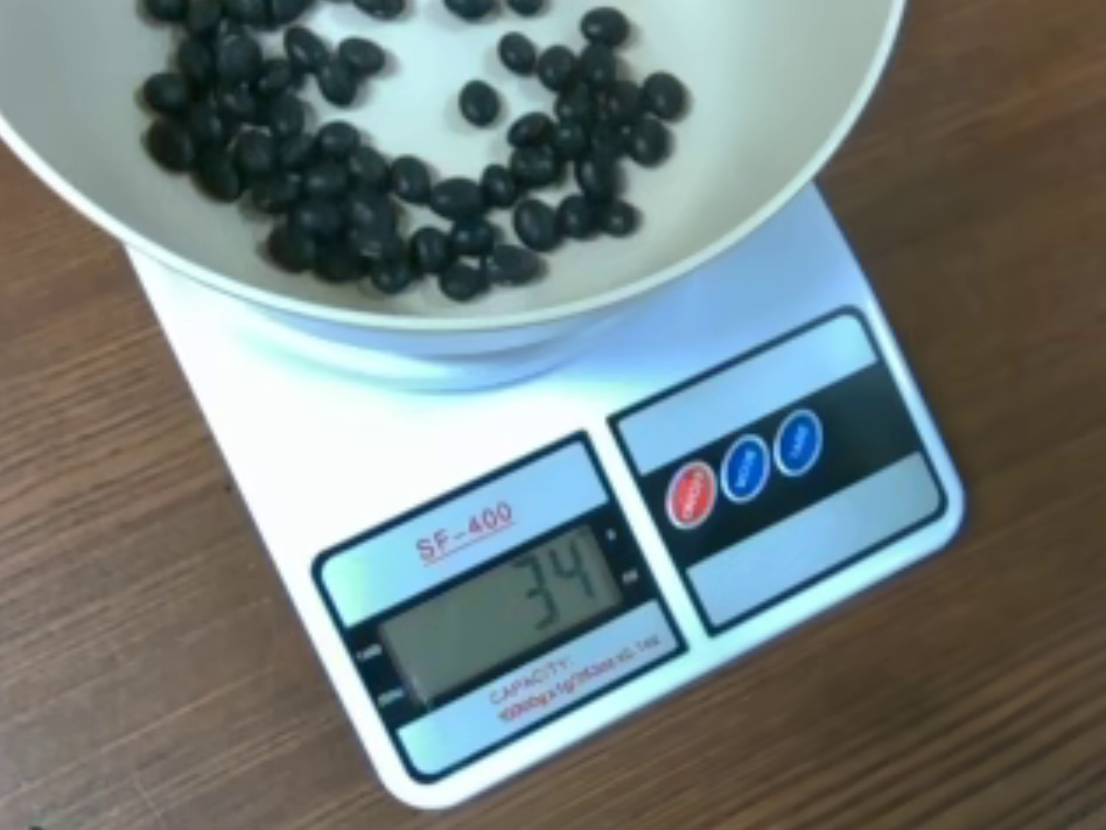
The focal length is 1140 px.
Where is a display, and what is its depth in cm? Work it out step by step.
Position in the image: (544, 593)
Endpoints: (401, 667), (603, 561)
Size in pixels = √((603 − 401)² + (667 − 561)²) = 228 px
Actual size ≈ 5.0 cm
Distance from the camera = focal length × actual size / size in pixels = 1140 × 5.0 / 228 = 25.0 cm
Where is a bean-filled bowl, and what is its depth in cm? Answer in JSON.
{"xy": [435, 103], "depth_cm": 24.6}
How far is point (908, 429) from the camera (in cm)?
27.1
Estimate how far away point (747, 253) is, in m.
0.27
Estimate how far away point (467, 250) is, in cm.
23.9
